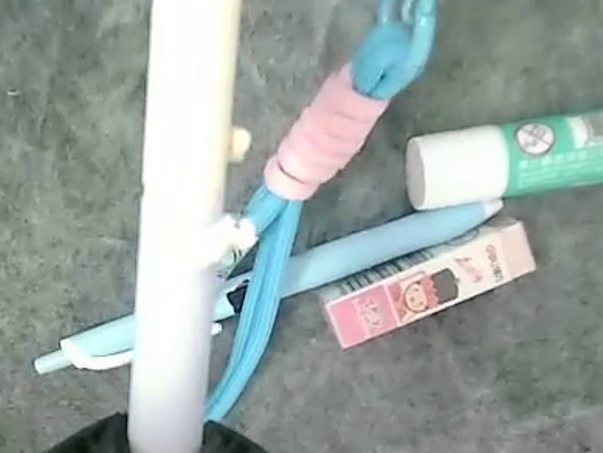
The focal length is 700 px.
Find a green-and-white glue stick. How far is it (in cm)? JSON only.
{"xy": [552, 149], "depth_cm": 18.5}
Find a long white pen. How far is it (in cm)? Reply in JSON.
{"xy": [180, 239], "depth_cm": 11.0}
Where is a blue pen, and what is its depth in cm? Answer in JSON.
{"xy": [366, 261], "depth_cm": 20.3}
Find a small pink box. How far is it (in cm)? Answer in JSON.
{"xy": [428, 284], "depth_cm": 20.1}
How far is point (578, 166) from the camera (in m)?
0.186
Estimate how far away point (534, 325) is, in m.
0.220
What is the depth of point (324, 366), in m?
0.226
